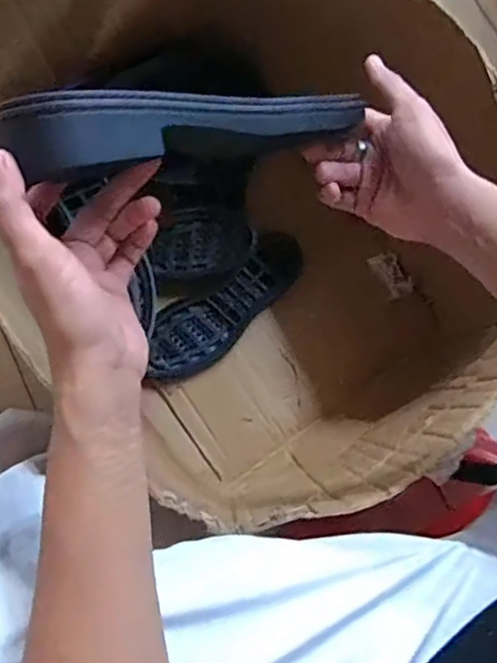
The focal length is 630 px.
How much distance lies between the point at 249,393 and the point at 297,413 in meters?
0.063

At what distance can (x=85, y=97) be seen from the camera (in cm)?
29.6

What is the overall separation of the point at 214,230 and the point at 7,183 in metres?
0.511

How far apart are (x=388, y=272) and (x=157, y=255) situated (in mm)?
299

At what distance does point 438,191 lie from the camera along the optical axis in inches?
15.17

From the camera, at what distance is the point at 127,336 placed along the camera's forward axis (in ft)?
1.017

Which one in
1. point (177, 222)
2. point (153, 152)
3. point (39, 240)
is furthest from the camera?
point (177, 222)

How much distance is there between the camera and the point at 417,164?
387 mm

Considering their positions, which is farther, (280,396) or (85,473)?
(280,396)

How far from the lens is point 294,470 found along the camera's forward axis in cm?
75.2

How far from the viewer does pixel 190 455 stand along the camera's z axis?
0.785m

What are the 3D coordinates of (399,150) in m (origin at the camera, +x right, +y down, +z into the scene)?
(0.094, -0.114, 0.393)

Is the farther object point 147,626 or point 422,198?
point 422,198

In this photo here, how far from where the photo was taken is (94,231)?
0.347 metres

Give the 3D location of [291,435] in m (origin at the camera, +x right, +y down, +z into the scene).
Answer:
(0.051, 0.124, 0.797)

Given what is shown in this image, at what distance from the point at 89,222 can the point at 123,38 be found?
44.3 centimetres

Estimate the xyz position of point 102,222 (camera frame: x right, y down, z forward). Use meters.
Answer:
(-0.083, -0.062, 0.350)

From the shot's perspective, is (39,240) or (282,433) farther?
(282,433)

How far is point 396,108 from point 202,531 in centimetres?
31.9

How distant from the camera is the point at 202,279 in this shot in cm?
79.0

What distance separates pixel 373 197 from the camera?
424mm

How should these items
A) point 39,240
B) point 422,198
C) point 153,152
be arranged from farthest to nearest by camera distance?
point 422,198 → point 153,152 → point 39,240

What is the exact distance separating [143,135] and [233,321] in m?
0.489
